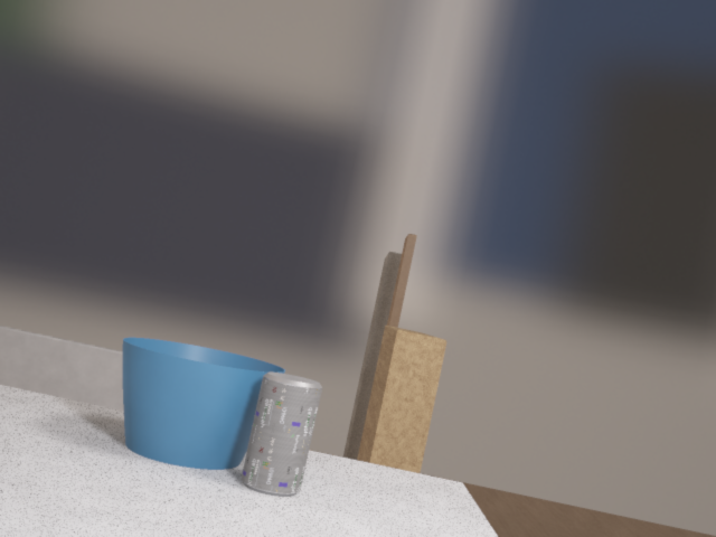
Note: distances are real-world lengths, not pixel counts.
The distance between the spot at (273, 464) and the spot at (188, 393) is 12.1 cm.
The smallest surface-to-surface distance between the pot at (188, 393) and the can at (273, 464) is 0.8 cm.
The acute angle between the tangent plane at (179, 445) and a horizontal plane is 75 degrees.
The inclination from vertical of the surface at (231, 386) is 12 degrees.
